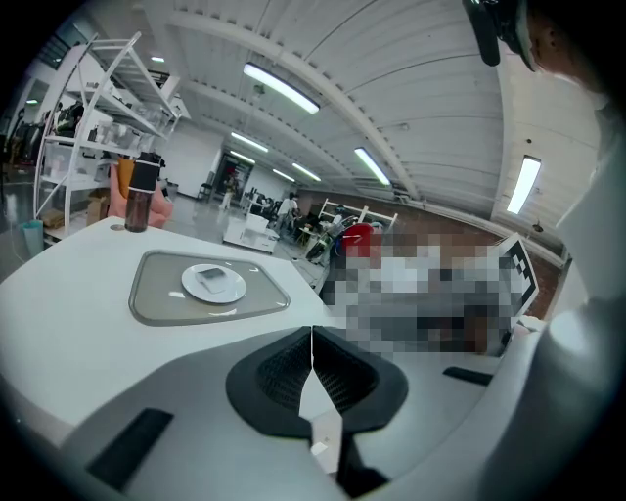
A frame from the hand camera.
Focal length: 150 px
In terms of distance to the camera, between the spot at (x=382, y=179) and the spot at (x=368, y=144) the larger belongs to the spot at (x=382, y=179).
The depth of the spot at (x=373, y=162) is 262 cm.
The distance from the spot at (x=368, y=144) to the spot at (x=422, y=227) is 244 cm.
The z-distance from the camera to the spot at (x=303, y=177) is 528 cm.
Measured from the camera, the farther of the spot at (x=205, y=130) and the spot at (x=278, y=274) is the spot at (x=205, y=130).
The depth of the spot at (x=422, y=227) is 328 cm.
The direct distance between the spot at (x=205, y=130) and the spot at (x=303, y=177) works out to 412 cm.
